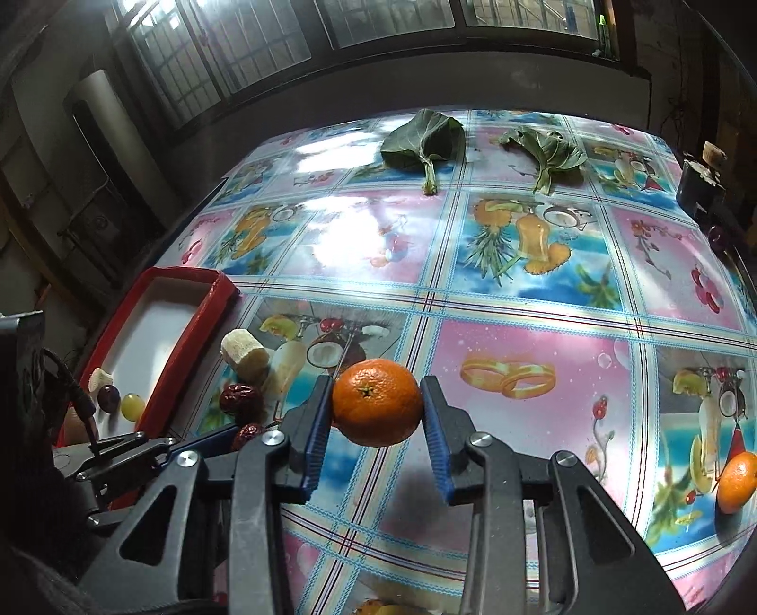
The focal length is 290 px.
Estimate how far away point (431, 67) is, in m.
0.785
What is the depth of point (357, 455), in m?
0.138
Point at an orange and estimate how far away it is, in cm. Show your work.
Pixel: (377, 398)
Endpoints: (332, 405), (422, 400)
Apparent size = sqrt((422 - 332)**2 + (405 - 400)**2) = 90 px
Actual size ~ 3.4 cm
Distance from the camera = focal length * actual size / apparent size = 290 * 3.4 / 90 = 11.0 cm
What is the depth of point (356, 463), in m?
0.136
